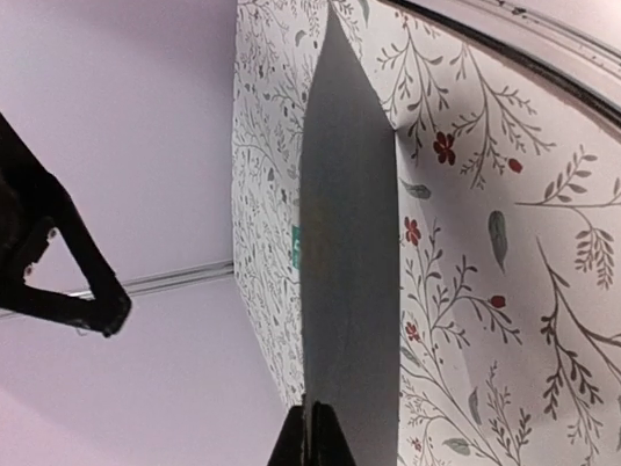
Can you tell how far the spot at pixel [570, 66] is from the camera in metres? Tell me briefly.
Estimated at 0.121 meters.

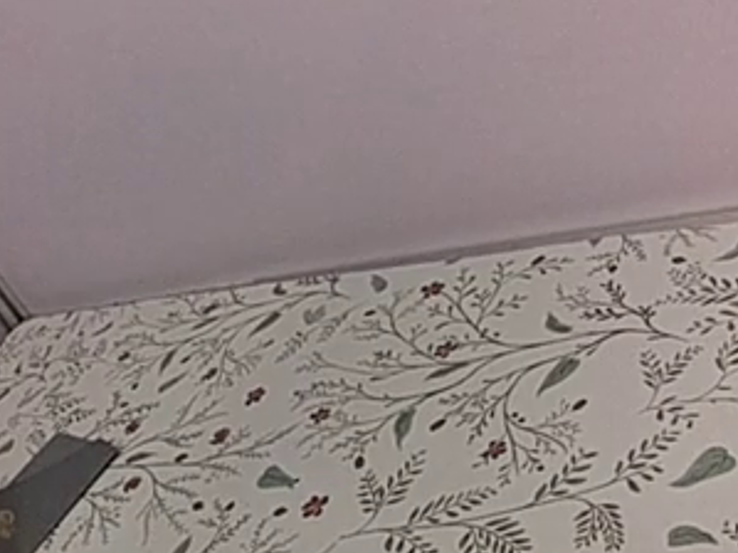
Can you tell how far the spot at pixel [524, 97] is from the camera in metres? Tell me briefly.
Estimated at 0.545 meters.

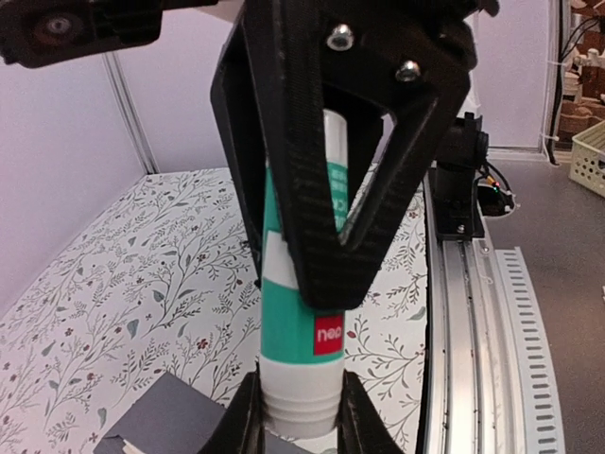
Can you tell how far the spot at pixel [91, 200] is from the camera in metres? Tell me briefly.
Estimated at 0.680 meters.

